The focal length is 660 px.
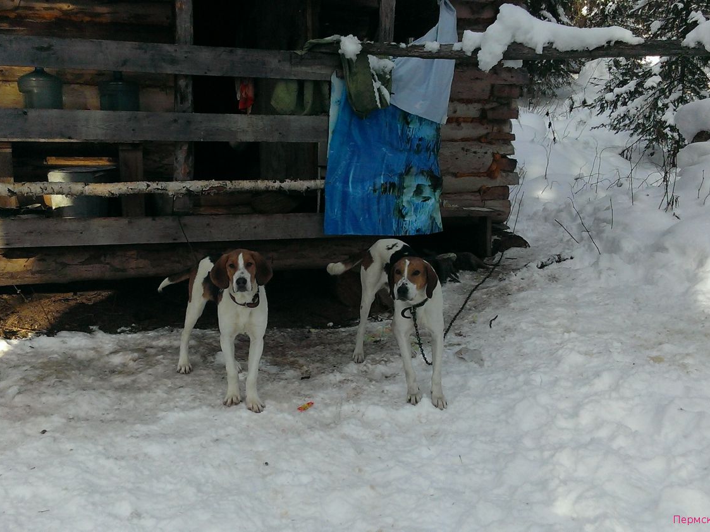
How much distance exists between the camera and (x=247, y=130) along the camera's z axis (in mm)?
6335

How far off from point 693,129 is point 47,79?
910cm

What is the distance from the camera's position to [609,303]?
21.1ft

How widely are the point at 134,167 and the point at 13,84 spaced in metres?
1.70

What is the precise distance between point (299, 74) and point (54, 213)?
287 centimetres

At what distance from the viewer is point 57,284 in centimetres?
750

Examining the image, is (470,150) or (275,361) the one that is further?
(470,150)

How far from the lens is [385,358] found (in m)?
5.86

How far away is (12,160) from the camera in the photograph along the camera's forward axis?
7.24 m

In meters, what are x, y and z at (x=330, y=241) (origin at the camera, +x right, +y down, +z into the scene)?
(-0.27, -0.28, 7.26)

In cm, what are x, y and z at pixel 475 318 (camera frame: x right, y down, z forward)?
(119, 52, 663)

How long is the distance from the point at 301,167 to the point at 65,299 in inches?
127

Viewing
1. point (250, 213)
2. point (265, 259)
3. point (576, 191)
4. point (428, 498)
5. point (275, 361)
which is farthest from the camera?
point (576, 191)

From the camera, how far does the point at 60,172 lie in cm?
643

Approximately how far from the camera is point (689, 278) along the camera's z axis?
6.50m

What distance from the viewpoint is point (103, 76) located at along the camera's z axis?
23.7 feet

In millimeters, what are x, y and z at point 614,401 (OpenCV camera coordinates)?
(1780, 934, 4635)

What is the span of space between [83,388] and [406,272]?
2614 mm

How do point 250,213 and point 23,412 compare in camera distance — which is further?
point 250,213

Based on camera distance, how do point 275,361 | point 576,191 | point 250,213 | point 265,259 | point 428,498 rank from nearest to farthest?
point 428,498
point 265,259
point 275,361
point 250,213
point 576,191

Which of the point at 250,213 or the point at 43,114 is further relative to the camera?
the point at 250,213

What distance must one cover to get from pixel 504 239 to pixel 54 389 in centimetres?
588

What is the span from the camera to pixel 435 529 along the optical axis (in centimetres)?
362
